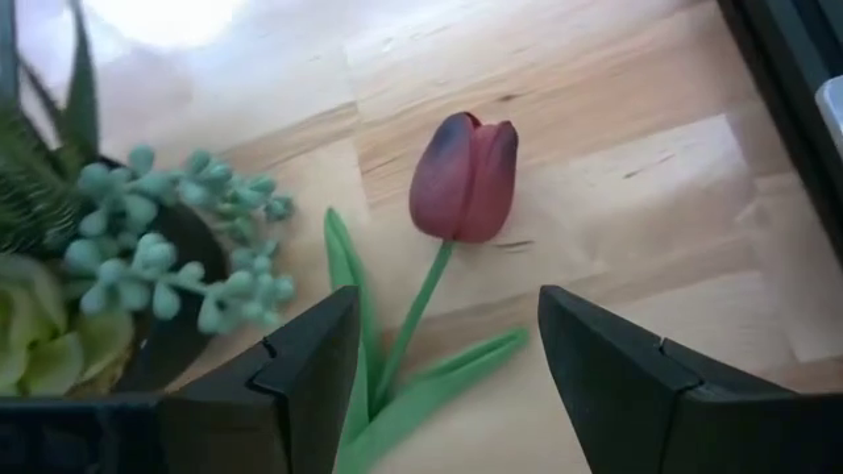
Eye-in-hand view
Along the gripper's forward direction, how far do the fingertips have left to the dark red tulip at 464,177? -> Approximately 46 mm.
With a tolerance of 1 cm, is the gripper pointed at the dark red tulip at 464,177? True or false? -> False
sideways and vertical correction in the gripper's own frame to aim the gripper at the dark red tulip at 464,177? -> Right by 4 mm and up by 23 mm.
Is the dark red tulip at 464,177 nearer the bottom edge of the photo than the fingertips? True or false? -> False.
